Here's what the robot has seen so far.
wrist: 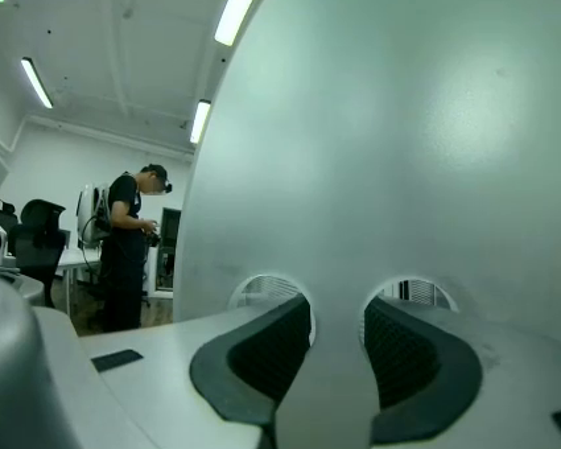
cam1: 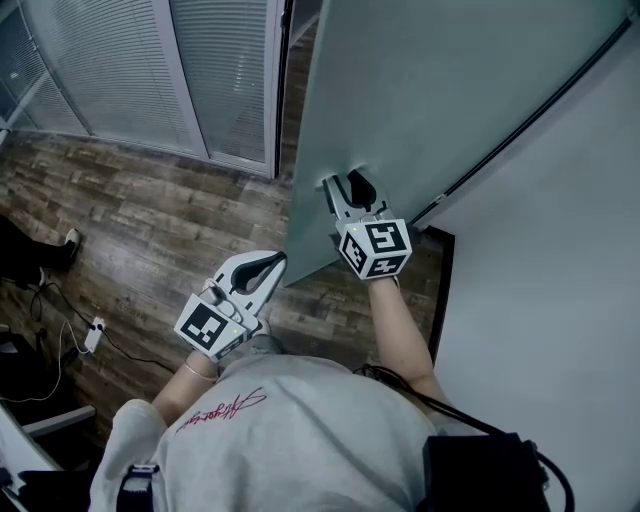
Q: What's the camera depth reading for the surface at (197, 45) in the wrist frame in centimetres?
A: Its depth is about 207 centimeters.
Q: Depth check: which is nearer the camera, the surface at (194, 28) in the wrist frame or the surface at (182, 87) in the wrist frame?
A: The surface at (194, 28) in the wrist frame is nearer the lens.
